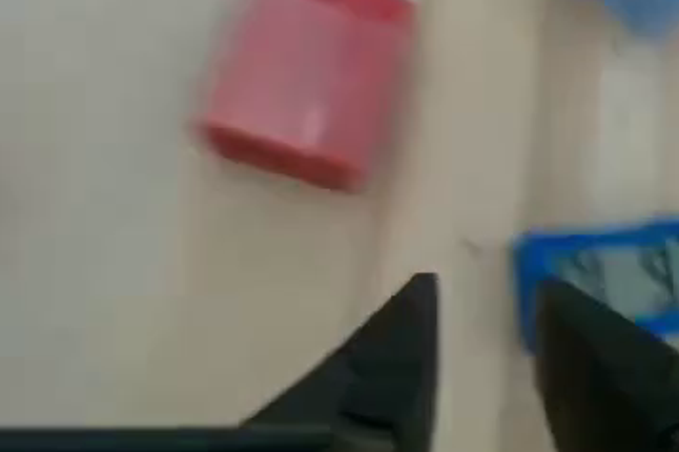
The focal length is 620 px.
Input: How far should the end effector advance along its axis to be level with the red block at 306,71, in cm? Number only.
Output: 7.3
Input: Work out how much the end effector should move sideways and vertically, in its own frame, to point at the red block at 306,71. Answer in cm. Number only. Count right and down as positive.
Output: -4.3, -2.8
